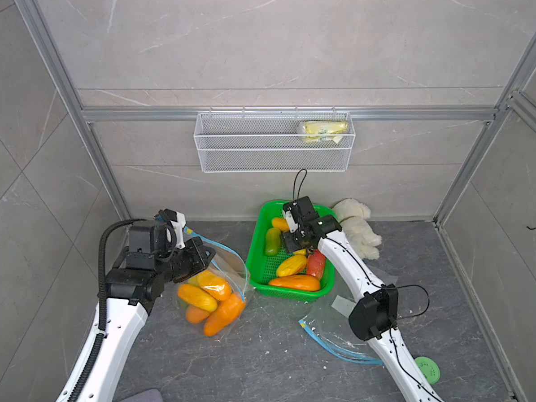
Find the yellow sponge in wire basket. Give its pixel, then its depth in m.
(313, 130), 0.869 m
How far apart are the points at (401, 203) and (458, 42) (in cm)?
52.4
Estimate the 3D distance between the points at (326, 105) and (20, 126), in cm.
76.0
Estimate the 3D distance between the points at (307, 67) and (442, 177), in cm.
61.1
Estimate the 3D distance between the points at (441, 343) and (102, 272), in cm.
88.9
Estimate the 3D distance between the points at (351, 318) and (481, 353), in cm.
44.7
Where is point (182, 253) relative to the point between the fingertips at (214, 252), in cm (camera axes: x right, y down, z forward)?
-4.6, 0.1, -10.5
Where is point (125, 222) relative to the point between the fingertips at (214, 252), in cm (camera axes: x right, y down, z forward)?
-13.7, -5.6, -15.7
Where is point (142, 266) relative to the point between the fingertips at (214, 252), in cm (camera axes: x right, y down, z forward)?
-9.0, 2.1, -19.8
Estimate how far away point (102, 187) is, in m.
1.100
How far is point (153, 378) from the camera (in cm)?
86.7
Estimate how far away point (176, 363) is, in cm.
89.2
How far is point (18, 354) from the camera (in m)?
0.737
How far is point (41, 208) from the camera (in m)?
0.812
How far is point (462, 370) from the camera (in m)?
0.877
